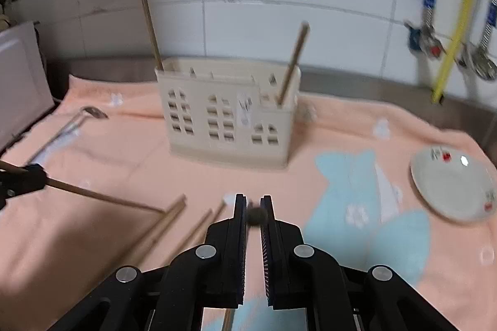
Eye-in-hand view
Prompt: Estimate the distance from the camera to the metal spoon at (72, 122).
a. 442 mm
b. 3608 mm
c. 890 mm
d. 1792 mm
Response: a

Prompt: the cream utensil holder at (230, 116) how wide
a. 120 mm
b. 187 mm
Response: b

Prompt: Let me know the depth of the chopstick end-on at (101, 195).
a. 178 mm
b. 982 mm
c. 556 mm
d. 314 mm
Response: d

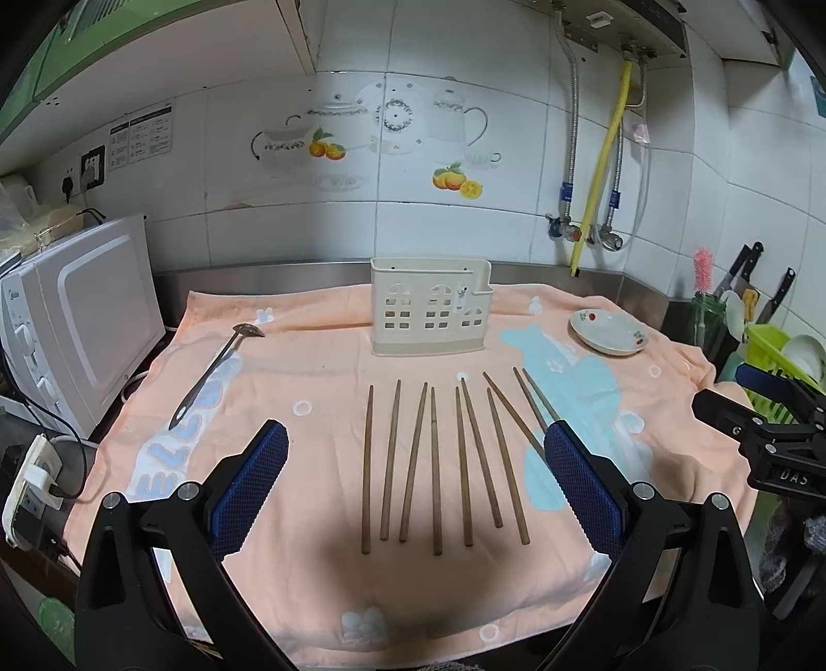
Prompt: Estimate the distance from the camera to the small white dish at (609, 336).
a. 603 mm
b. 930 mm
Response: a

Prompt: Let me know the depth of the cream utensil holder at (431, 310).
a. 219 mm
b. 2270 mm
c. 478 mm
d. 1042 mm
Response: c

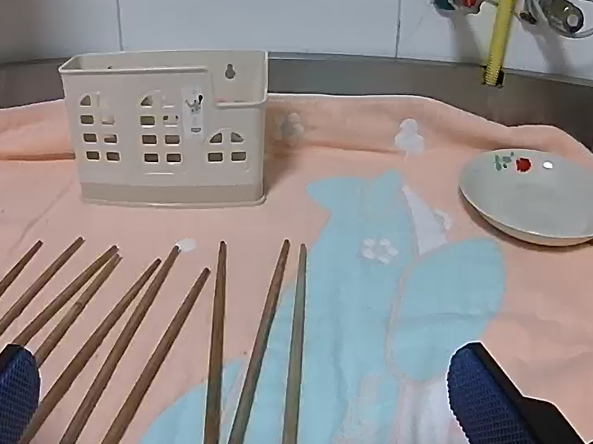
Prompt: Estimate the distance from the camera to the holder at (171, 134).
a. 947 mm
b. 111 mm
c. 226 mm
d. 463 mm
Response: d

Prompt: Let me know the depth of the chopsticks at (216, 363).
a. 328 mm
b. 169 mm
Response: a

